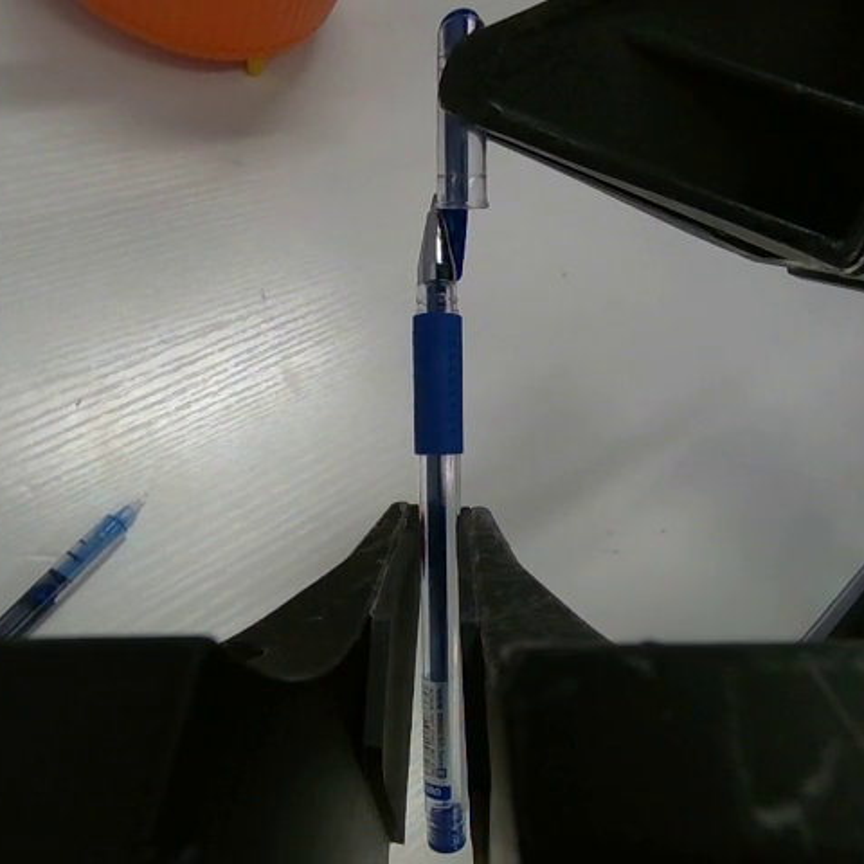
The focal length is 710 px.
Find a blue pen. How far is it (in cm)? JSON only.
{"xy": [89, 553], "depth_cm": 23.9}
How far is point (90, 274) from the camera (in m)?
0.27
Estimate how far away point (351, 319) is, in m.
0.32
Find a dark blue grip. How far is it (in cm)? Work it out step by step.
Location: (436, 328)
Edges: (438, 314), (438, 454)
Size in pixels = 454 - 314 = 140 px
Actual size ≈ 2.8 cm
Depth = focal length * actual size / size in pixels = 710 * 2.8 / 140 = 14.2 cm
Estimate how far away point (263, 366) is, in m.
0.29
